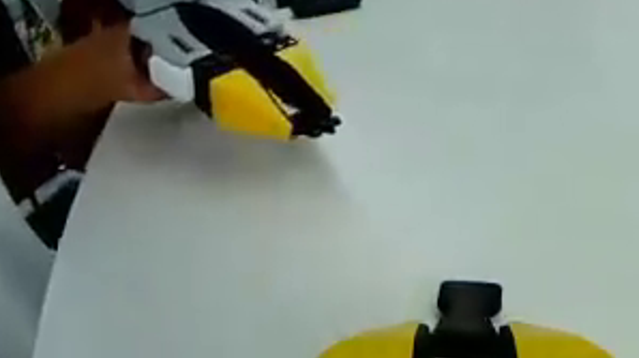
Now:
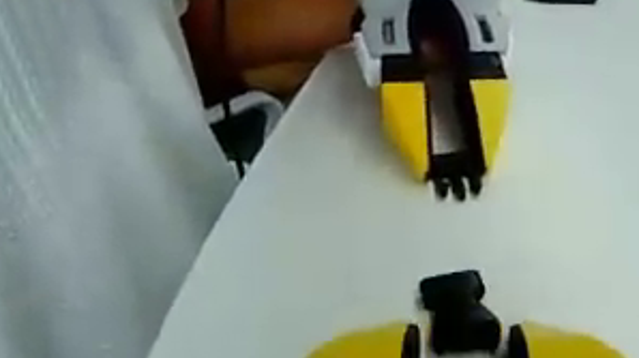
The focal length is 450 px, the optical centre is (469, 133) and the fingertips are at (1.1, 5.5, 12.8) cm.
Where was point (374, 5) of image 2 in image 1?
[151, 30]
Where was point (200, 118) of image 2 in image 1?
[14, 215]
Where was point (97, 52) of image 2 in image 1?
out of view
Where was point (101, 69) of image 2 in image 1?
out of view
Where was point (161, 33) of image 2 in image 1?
out of view
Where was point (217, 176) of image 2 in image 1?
[40, 262]
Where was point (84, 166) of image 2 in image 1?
out of view
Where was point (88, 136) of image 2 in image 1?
out of view
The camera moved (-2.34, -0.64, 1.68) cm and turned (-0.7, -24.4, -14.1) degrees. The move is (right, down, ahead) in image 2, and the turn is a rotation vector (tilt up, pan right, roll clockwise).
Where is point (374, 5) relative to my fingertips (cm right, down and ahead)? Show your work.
In image 1: (151, 30)
Lens distortion: too large to triangulate
Depth by eye ≈ 24.1 cm
Right of the camera ≈ -5.3 cm
Down from the camera ≈ -7.2 cm
Offset = (right, down, depth) - fingertips = (-5.3, -7.2, 24.1) - (1.1, 5.5, 12.8) = (-6.4, -12.7, 11.3) cm
Would closing now pinch that exact spot? no
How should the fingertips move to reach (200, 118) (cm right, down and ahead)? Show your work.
In image 1: (14, 215)
Lens distortion: too large to triangulate
Depth by eye ≈ 24.7 cm
Right of the camera ≈ -17.0 cm
Down from the camera ≈ -0.9 cm
Offset = (right, down, depth) - fingertips = (-17.0, -0.9, 24.7) - (1.1, 5.5, 12.8) = (-18.1, -6.4, 11.9) cm
Would closing now pinch that exact spot? no
